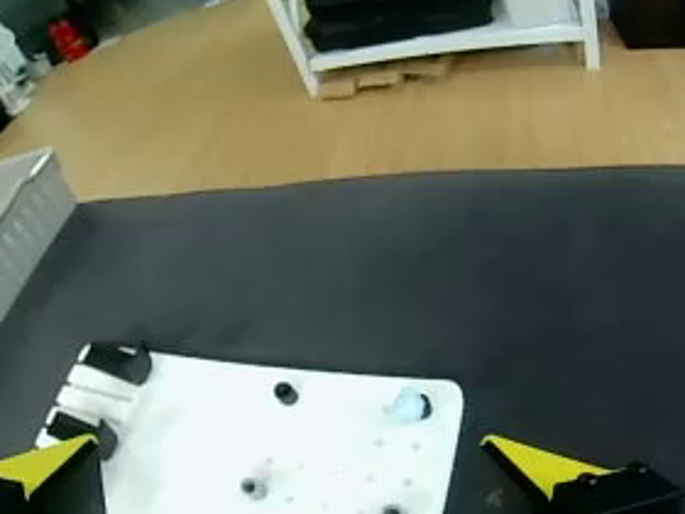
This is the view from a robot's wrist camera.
The camera's distance to the surface at (407, 52) comes out to 6 ft.
Comparing how far the surface at (446, 81) and the surface at (40, 81) are from the camera, the farther is the surface at (40, 81).
With the surface at (478, 79) set to zero depth, the surface at (37, 18) sits at 6 ft.
Along the camera's viewing axis, the surface at (348, 11) is 6 ft out.
